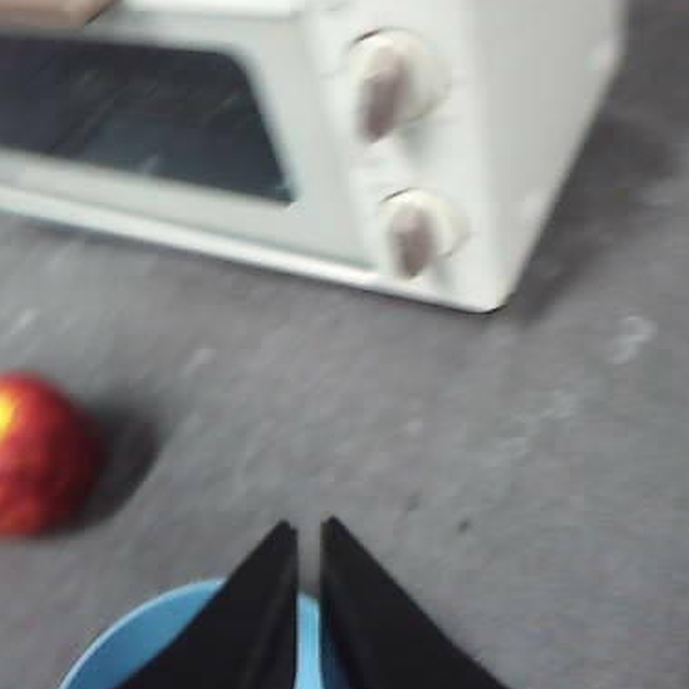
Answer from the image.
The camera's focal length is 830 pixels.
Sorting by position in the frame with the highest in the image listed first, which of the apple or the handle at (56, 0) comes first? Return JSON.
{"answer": "the handle"}
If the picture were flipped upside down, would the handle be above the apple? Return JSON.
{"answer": "no"}
